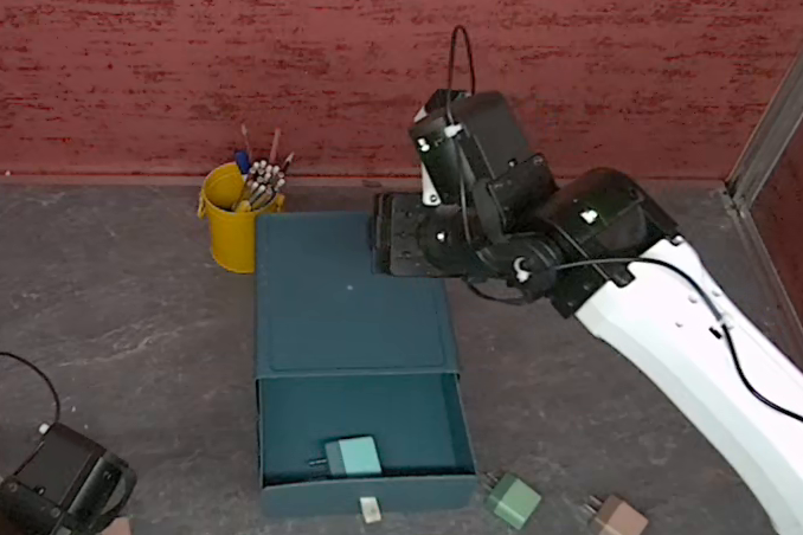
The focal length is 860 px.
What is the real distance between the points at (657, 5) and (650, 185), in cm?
29.2
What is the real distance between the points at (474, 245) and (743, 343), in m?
0.17
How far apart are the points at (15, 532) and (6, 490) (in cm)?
6.7
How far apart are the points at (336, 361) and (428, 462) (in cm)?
12.5
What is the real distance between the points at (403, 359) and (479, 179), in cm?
26.6
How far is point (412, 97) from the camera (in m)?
1.16
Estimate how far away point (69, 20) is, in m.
1.06
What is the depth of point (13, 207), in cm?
121.0
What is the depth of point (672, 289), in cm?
48.6
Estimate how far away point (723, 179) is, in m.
1.27
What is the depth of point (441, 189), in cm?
57.7
